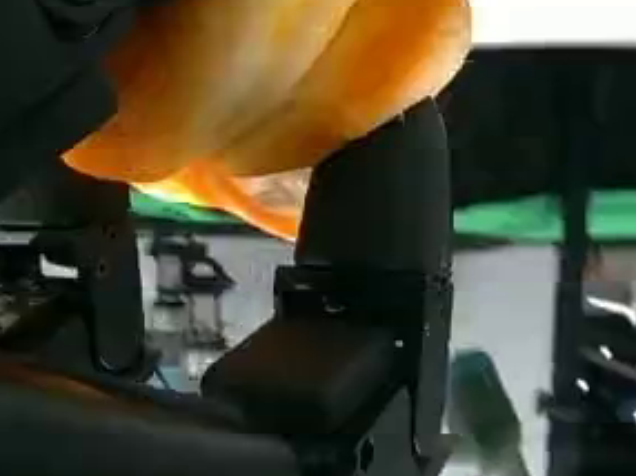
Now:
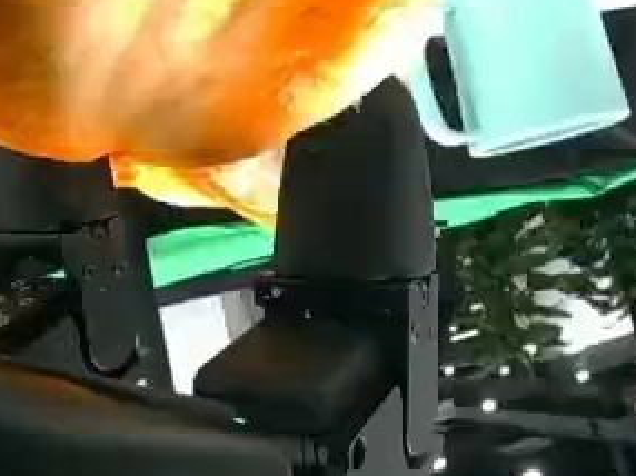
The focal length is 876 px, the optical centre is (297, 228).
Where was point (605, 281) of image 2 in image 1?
out of view
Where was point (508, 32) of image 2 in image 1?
out of view
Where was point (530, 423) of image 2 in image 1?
out of view
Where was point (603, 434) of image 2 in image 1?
out of view
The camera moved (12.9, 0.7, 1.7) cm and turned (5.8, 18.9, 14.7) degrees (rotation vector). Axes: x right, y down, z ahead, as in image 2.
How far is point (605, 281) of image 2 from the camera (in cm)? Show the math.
Same point in image 1: out of view, so can't triangulate
Depth ≈ 419.5 cm
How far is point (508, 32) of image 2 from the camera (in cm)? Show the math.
Same point in image 1: out of view, so can't triangulate
Depth ≈ 39.2 cm
